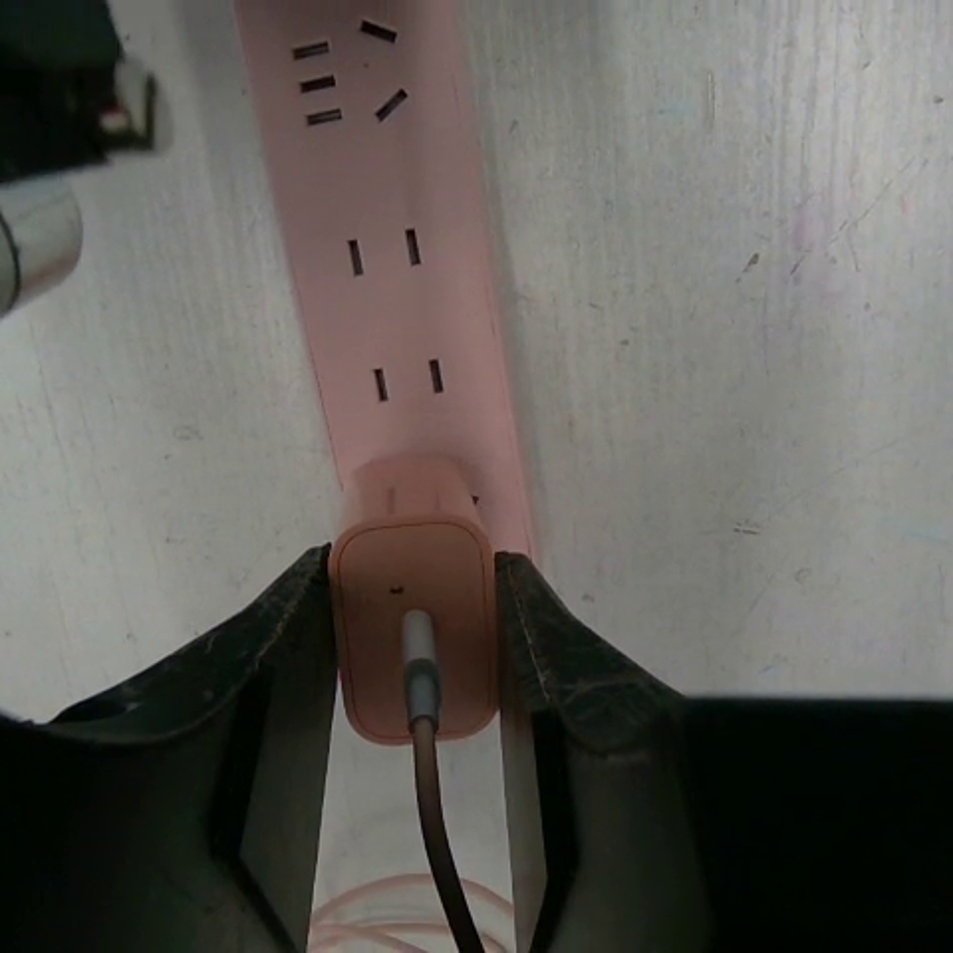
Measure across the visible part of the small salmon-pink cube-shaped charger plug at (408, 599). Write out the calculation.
Physical span ~ 2.7 cm
Edge pixels: (334, 606), (493, 592)
Span in pixels = sqrt((493 - 334)**2 + (606 - 592)**2) = 160 px
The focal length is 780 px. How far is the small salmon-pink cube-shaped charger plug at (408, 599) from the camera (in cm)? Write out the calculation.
Distance = focal length * physical span / span in pixels = 780 * 2.7 / 160 = 13.2 cm
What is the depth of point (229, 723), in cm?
7.4
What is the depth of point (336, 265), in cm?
16.8
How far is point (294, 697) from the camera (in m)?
0.102
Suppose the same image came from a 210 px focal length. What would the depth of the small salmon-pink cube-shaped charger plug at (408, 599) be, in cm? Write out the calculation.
Distance = focal length * physical span / span in pixels = 210 * 2.7 / 160 = 3.5 cm
